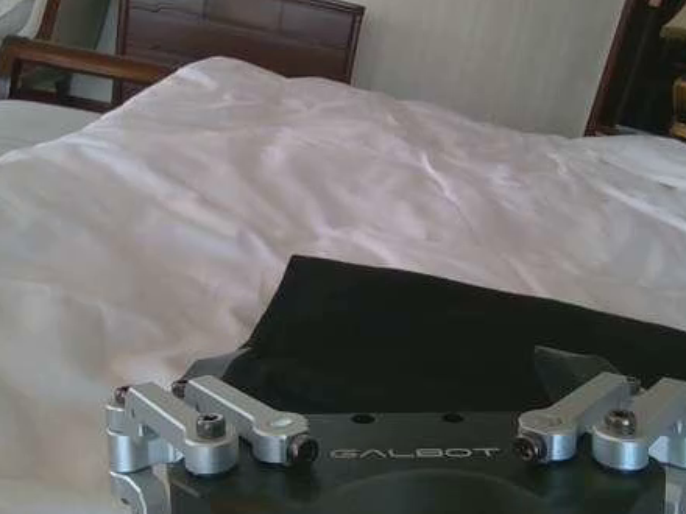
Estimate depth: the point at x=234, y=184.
Roughly 0.595 meters.
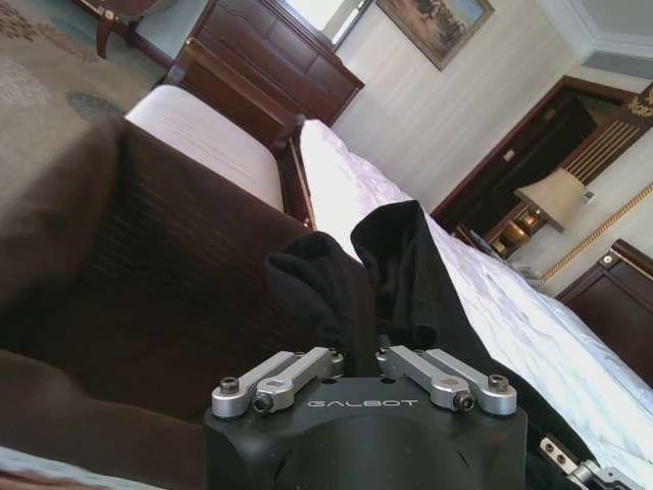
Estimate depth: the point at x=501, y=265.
Roughly 1.946 meters.
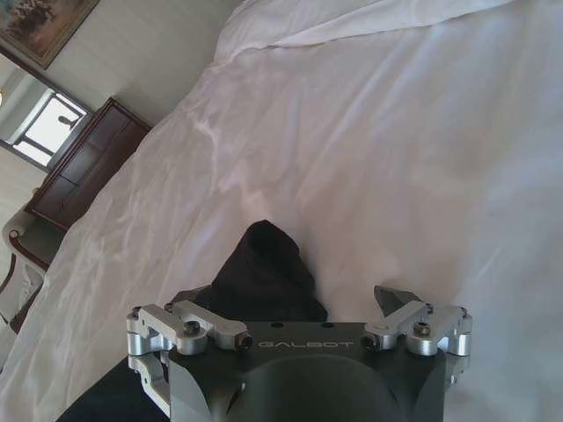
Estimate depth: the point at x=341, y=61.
Roughly 0.425 meters.
